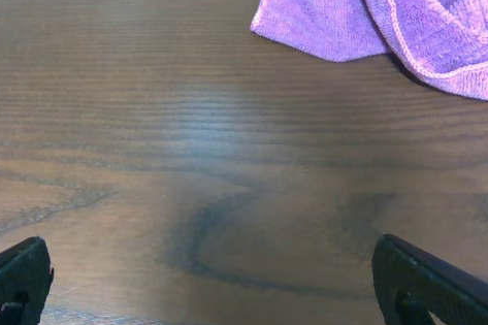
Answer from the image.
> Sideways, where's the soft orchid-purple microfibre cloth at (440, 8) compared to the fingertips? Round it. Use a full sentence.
Lining my fingers up with the soft orchid-purple microfibre cloth at (440, 8) takes a sideways move of 0.14 m right.
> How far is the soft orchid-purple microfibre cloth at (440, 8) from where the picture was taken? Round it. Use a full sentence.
The range from the camera to the soft orchid-purple microfibre cloth at (440, 8) is 0.20 m.
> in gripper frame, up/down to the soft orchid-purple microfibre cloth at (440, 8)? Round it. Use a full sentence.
The up/down offset of the soft orchid-purple microfibre cloth at (440, 8) from the tool axis, in the tool frame, is 0.06 m up.
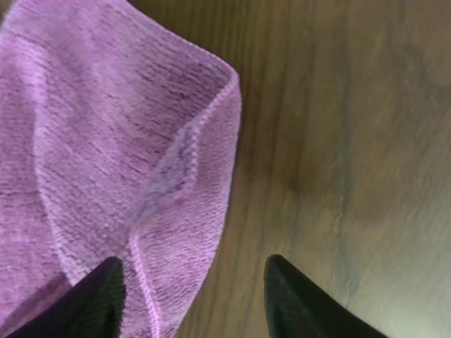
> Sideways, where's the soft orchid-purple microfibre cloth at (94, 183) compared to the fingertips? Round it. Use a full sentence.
Lining my fingers up with the soft orchid-purple microfibre cloth at (94, 183) takes a sideways move of 0.05 m left.
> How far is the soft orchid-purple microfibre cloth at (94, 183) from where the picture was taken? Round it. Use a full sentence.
The range from the camera to the soft orchid-purple microfibre cloth at (94, 183) is 0.16 m.
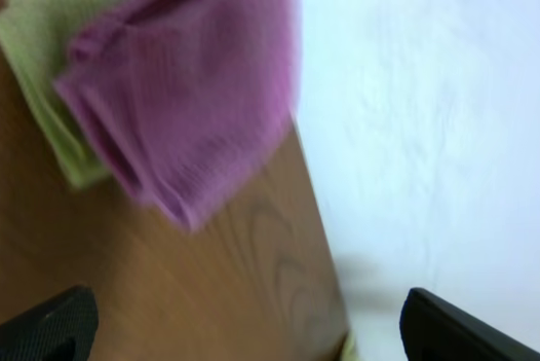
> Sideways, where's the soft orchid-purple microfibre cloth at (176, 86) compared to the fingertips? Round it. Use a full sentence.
Lining my fingers up with the soft orchid-purple microfibre cloth at (176, 86) takes a sideways move of 0.04 m left.
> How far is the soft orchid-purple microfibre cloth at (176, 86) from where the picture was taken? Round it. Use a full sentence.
The range from the camera to the soft orchid-purple microfibre cloth at (176, 86) is 0.18 m.
